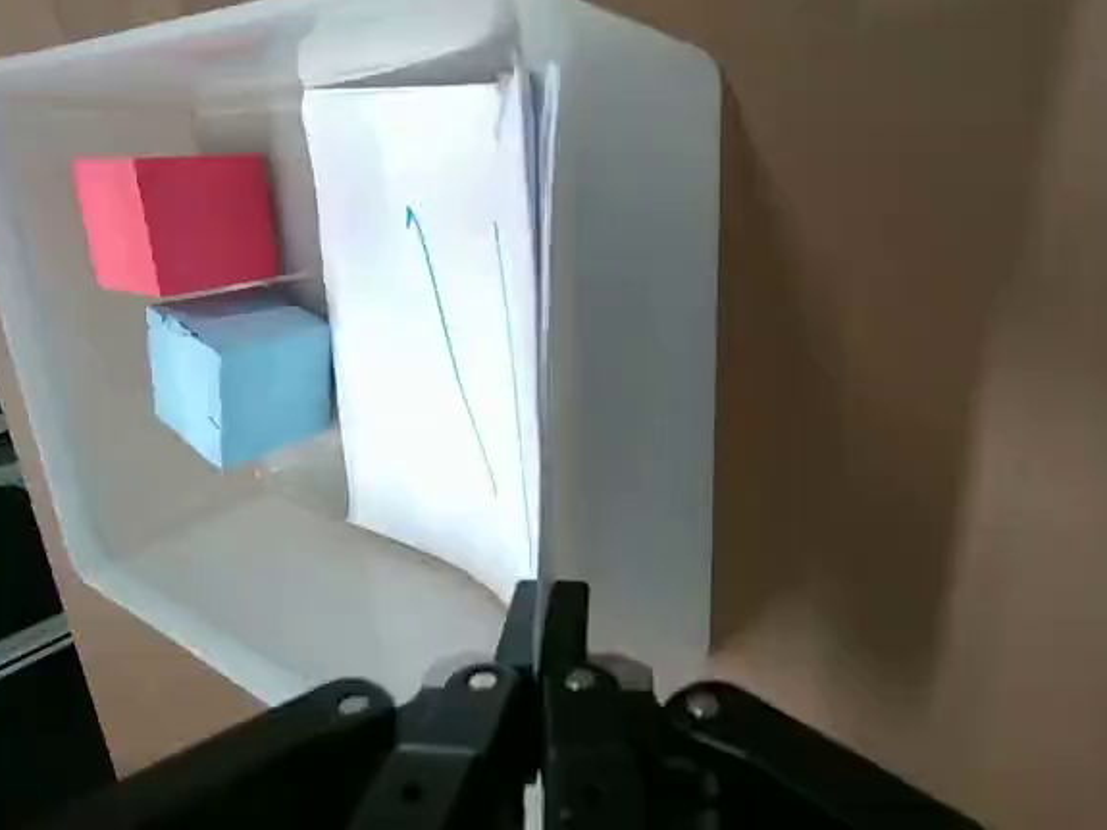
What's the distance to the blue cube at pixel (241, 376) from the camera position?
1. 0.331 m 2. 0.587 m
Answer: 1. 0.331 m
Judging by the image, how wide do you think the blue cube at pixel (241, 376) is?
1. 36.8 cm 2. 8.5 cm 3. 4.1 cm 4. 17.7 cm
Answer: 2. 8.5 cm
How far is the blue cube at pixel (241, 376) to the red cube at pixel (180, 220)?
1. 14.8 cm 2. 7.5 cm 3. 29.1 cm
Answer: 2. 7.5 cm
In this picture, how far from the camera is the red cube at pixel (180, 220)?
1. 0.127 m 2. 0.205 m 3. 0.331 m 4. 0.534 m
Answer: 3. 0.331 m
